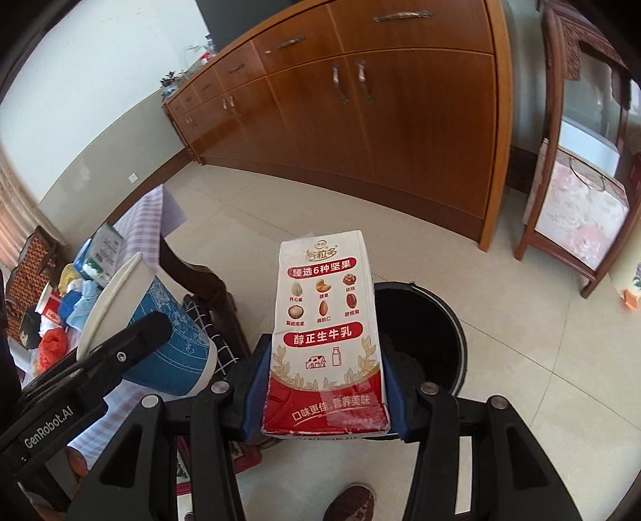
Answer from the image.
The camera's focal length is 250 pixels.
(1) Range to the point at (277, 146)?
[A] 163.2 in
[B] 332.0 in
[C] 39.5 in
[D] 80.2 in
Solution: C
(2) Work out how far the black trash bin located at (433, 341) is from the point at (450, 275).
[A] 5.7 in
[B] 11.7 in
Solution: B
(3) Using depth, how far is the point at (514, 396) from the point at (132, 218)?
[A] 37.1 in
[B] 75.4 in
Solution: A
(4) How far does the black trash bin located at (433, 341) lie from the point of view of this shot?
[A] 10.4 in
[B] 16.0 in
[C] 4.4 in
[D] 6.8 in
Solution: B
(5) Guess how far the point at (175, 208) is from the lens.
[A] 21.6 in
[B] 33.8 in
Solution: A
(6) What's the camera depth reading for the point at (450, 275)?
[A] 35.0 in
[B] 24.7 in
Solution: B
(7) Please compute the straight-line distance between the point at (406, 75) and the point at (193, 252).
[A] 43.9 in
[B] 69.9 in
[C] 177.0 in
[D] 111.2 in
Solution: A
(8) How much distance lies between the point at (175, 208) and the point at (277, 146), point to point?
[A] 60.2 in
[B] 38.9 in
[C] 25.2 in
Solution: C
